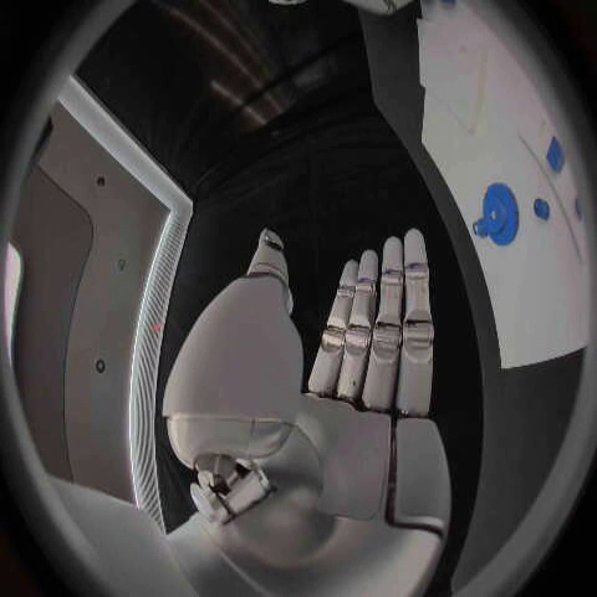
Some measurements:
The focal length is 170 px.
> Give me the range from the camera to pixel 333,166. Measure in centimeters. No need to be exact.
83cm
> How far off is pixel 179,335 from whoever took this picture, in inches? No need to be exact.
42in
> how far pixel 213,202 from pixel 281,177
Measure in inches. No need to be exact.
29in
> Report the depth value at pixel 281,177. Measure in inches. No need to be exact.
39in
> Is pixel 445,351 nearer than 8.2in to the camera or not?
no
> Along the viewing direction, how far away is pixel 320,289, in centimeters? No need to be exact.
71cm
